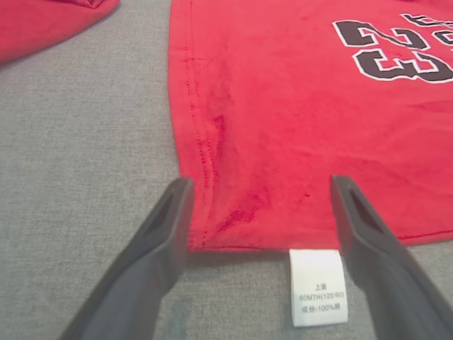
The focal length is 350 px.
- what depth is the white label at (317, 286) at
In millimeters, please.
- 153 mm
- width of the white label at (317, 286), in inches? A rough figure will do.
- 1 in
